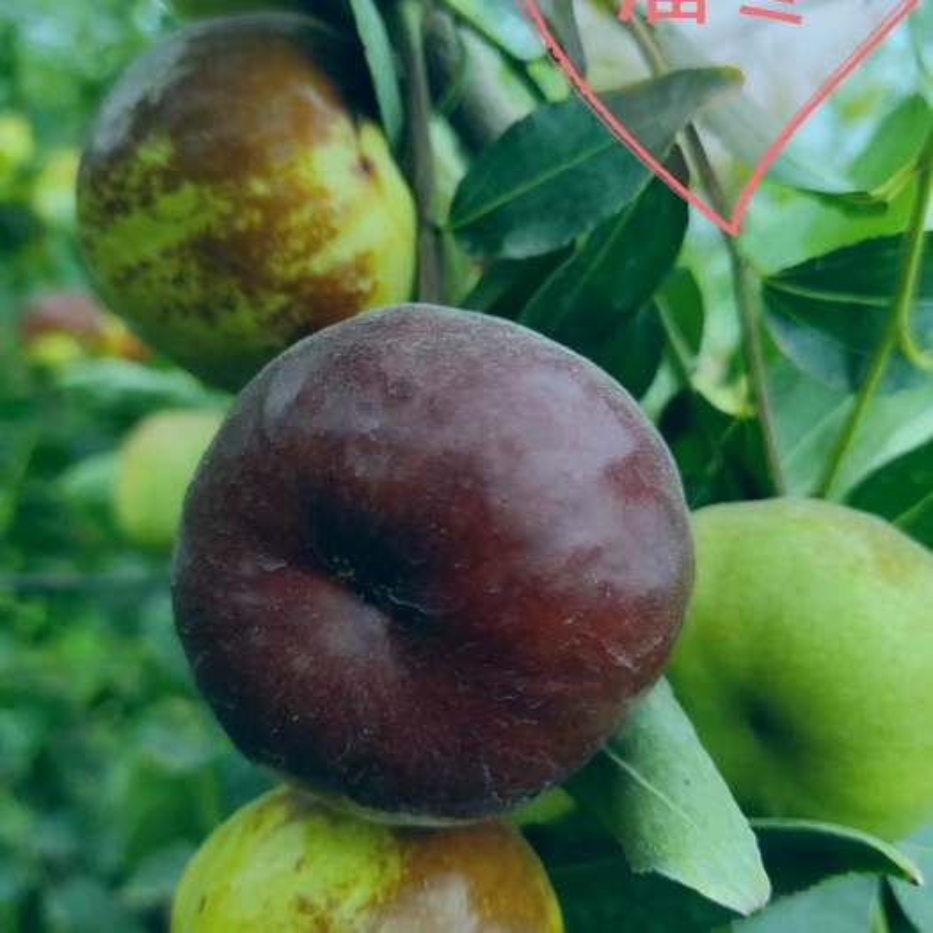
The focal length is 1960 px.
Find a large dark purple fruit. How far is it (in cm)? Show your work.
Pixel: (429, 564)
Opposite edges: (223, 724), (635, 404)
Apparent span = √((635 - 223)² + (724 - 404)²) = 522 px
Actual span ≈ 3.9 cm
Distance = focal length · actual span / apparent span = 1960 · 3.9 / 522 = 14.6 cm
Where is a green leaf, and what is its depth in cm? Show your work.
Pixel: (574, 164)
Opposite edges: (457, 235), (734, 71)
Apparent span = √((734 - 457)² + (235 - 71)²) = 322 px
Actual span ≈ 2.9 cm
Distance = focal length · actual span / apparent span = 1960 · 2.9 / 322 = 17.7 cm
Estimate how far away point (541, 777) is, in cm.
14.9
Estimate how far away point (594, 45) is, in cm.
17.0
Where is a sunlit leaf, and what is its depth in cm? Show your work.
Pixel: (674, 807)
Opposite edges: (619, 731), (750, 910)
Apparent span = √((750 - 619)² + (910 - 731)²) = 222 px
Actual span ≈ 1.8 cm
Distance = focal length · actual span / apparent span = 1960 · 1.8 / 222 = 15.9 cm
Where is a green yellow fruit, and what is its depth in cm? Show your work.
Pixel: (359, 877)
Opposite edges: (189, 869), (548, 884)
Apparent span = √((548 - 189)² + (884 - 869)²) = 359 px
Actual span ≈ 2.9 cm
Distance = focal length · actual span / apparent span = 1960 · 2.9 / 359 = 15.8 cm
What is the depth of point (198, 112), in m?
0.172
